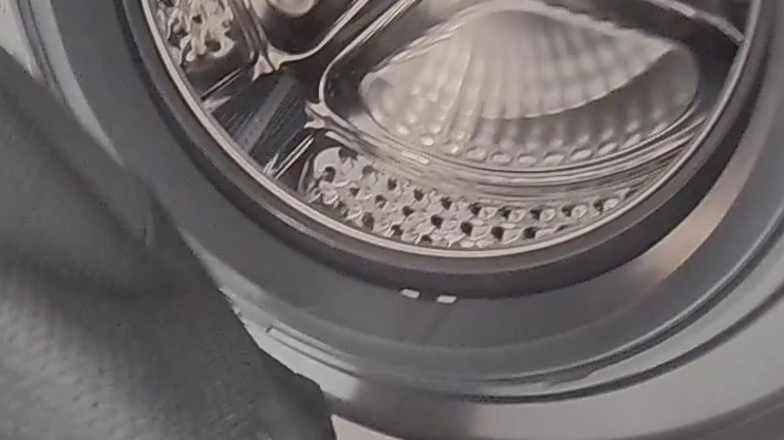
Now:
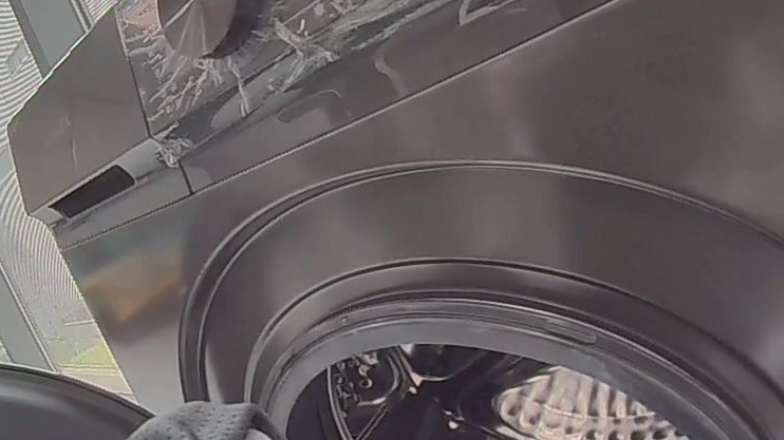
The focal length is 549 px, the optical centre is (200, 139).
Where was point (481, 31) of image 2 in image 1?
out of view
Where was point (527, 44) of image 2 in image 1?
out of view
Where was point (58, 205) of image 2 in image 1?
out of view
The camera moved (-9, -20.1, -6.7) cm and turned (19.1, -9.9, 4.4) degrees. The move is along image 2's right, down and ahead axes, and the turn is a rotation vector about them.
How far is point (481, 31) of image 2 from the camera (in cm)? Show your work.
Match in image 1: out of view, so can't triangulate
Depth by eye ≈ 17.6 cm
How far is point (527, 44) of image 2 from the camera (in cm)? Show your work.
Match in image 1: out of view, so can't triangulate
Depth by eye ≈ 16.7 cm
